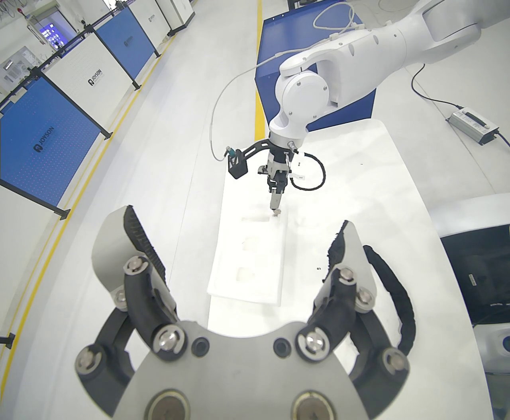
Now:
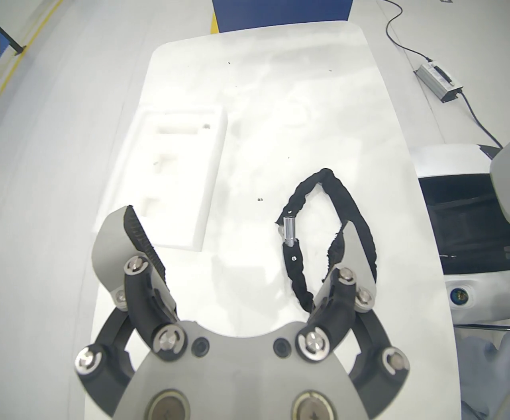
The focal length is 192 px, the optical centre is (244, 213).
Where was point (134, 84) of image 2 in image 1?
[200, 161]
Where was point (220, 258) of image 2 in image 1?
[294, 312]
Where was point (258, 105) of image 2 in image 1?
[309, 196]
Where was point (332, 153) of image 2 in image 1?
[370, 231]
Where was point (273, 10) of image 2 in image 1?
hidden
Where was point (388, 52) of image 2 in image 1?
[417, 106]
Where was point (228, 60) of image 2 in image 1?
hidden
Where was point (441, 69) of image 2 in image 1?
[473, 115]
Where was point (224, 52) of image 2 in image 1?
hidden
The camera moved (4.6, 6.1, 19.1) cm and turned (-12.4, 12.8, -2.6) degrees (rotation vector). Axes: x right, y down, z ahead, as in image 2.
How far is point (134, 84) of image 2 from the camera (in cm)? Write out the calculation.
Match in image 1: (200, 161)
Lens distortion: too large to triangulate
Depth by eye: about 138.6 cm
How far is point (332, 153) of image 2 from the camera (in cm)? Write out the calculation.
Match in image 1: (370, 231)
Lens distortion: small
Without the rotation = (370, 231) rotated by (12.4, -12.8, 2.6) degrees = (316, 194)
Parallax in y = 194 - 153 = 41 px
Pixels from centre = 194 - 213 = -19 px
Depth = (focal length * move down - pixels from centre * move ahead) / parallax = (192 * 6.1 - (-19) * 19.1) / 41 = (1171.2 - (-362.9)) / 41 = 1534.1 / 41 = 37.4 cm
